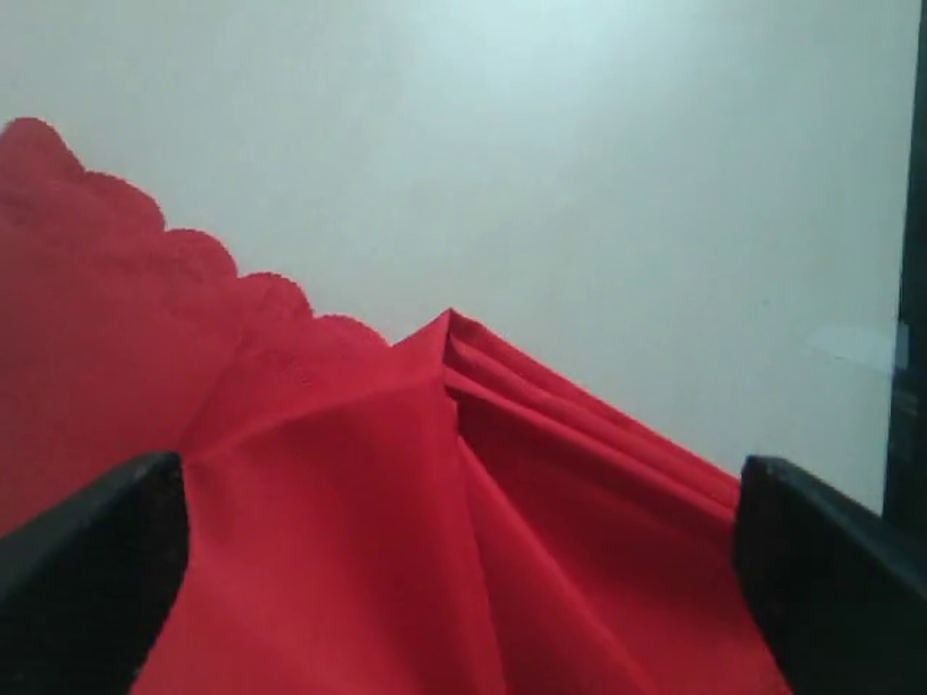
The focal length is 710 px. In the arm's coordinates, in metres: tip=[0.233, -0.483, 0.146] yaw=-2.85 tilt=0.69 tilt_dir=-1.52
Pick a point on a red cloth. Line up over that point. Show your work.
Red cloth: at (436, 523)
Going straight down, the gripper lands at: (393, 523)
Offset right in the image ≈ 0.014 m
Offset up in the image ≈ 0.000 m
Image right, in the arm's axes = (cos(yaw), sin(yaw)) = (cos(-2.85), sin(-2.85)) = (-0.958, -0.287)
Image up, in the arm's axes = (-sin(yaw), cos(yaw)) = (0.287, -0.958)
Move = offset right * image right + offset up * image up = 0.014 * (-0.958, -0.287) + 0.000 * (0.287, -0.958) = (-0.013, -0.004) m
Target = tip + move = (0.233, -0.483) + (-0.013, -0.004) = (0.220, -0.487) m
Distance to move = sqrt((-0.013)^2 + (-0.004)^2) = 0.014 m
Lined up before the move (within 0.02 m)? 0.014 < 0.02, so yes
